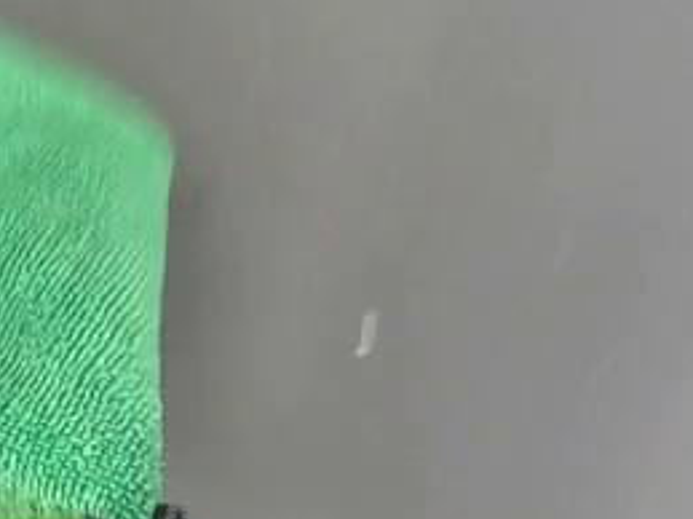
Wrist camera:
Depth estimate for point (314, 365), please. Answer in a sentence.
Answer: It's roughly 230 millimetres from the lens.
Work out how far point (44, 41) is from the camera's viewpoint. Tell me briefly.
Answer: Depth: 243 millimetres.
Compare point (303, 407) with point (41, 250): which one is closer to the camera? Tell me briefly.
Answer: point (41, 250)
